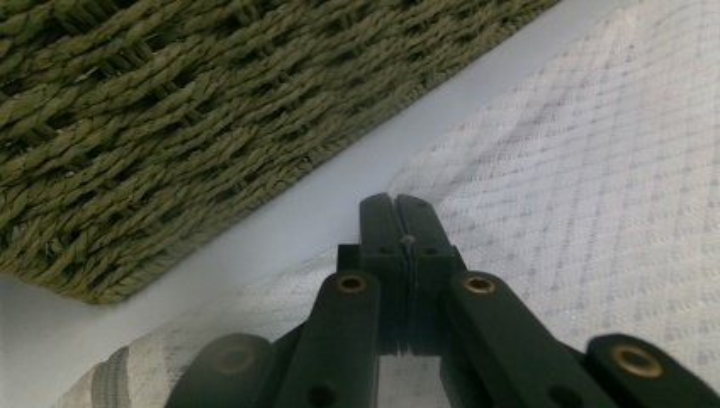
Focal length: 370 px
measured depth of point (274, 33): 99 millimeters
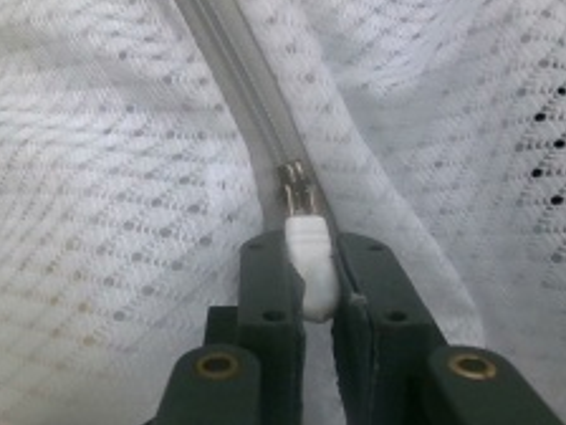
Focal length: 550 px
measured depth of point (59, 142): 120 millimeters
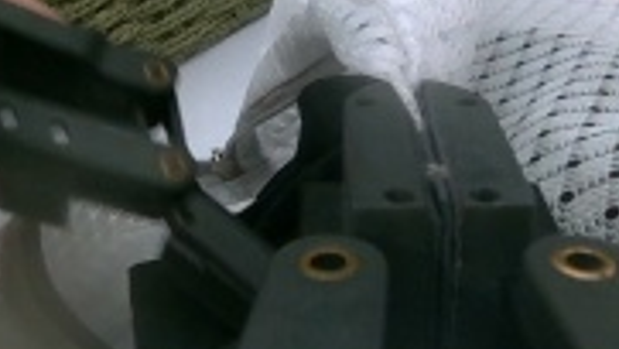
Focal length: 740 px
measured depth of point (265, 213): 149 millimeters
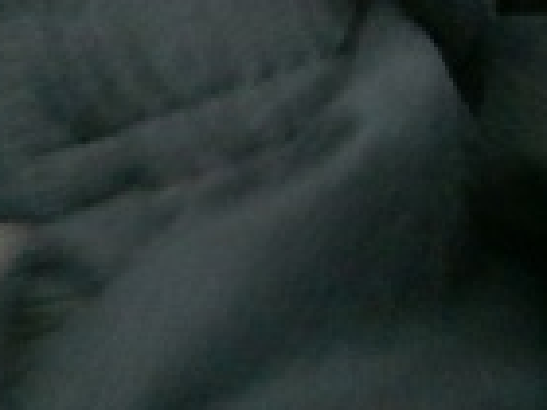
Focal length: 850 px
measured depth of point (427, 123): 80 millimeters
